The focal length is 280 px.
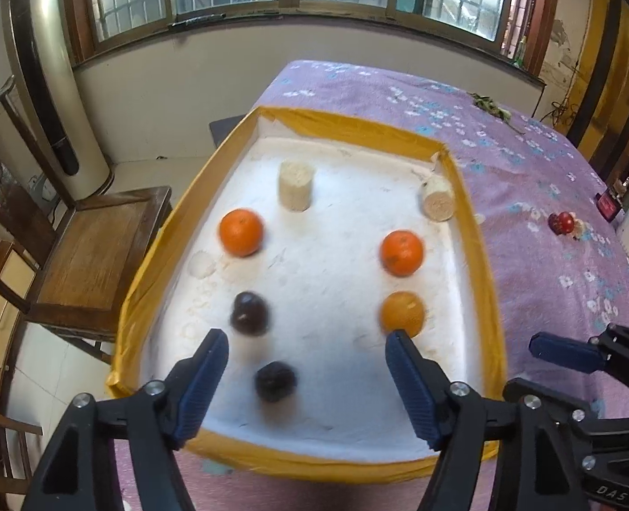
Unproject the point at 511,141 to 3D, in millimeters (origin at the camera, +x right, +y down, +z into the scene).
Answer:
(406, -235, 418)

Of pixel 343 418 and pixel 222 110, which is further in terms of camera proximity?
pixel 222 110

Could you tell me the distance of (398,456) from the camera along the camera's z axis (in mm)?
129

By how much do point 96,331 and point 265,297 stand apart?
1.613 feet

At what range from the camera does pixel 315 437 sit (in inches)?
5.33

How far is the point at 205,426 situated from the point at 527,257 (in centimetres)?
33.3

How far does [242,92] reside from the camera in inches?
47.20

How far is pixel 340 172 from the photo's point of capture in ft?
0.91

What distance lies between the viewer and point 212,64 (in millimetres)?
1056

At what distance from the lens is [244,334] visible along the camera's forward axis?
0.521ft

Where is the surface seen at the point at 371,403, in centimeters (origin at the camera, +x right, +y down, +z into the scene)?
(3.6, 9.2, 15.0)

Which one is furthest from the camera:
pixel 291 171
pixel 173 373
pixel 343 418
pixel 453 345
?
pixel 291 171

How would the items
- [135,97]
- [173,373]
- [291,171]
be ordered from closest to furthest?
[173,373] → [291,171] → [135,97]

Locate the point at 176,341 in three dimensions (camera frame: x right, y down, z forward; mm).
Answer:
(-91, 57, 159)

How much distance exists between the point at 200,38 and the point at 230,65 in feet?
0.74

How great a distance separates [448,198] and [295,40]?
1.21 metres

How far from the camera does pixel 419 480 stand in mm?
120

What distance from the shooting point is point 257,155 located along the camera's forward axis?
282 mm

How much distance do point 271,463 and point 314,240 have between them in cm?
16.4

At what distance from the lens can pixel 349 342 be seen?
6.84 inches

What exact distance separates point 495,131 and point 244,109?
125.1 centimetres

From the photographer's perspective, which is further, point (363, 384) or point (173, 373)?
point (363, 384)

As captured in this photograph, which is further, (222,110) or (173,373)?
(222,110)
